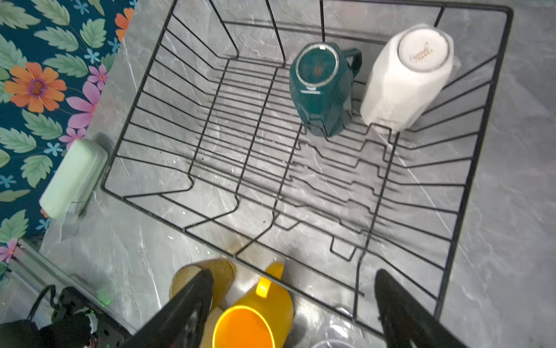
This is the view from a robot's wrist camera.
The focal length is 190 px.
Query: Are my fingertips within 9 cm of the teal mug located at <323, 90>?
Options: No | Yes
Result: No
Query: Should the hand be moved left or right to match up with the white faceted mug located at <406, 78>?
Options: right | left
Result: right
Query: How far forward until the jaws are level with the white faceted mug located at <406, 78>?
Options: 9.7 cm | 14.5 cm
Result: 14.5 cm
